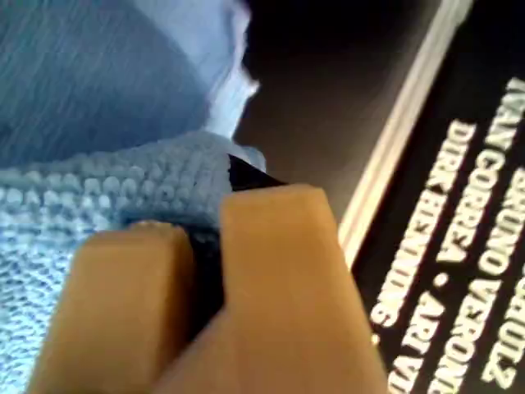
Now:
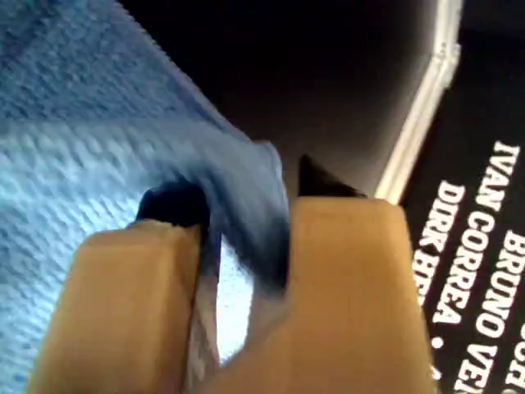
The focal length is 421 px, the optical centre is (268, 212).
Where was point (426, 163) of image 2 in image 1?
[436, 102]
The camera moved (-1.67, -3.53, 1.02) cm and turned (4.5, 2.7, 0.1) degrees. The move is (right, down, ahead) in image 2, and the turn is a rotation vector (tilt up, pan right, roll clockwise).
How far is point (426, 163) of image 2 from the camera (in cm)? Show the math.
In image 1: (436, 102)
Lens distortion: small
With the camera's turn undone = (436, 102) rotated by (-4.5, -2.7, -0.1) degrees = (411, 138)
Disparity in y = 138 - 163 = -25 px
Pixels from centre = 138 - 212 = -74 px
Depth = (focal length · move down - pixels from centre · move ahead) / disparity = (421 · (-3.53) - (-74) · 1.02) / (-25) = (-1486.13 - (-75.48)) / (-25) = -1410.65 / (-25) = 56.4 cm
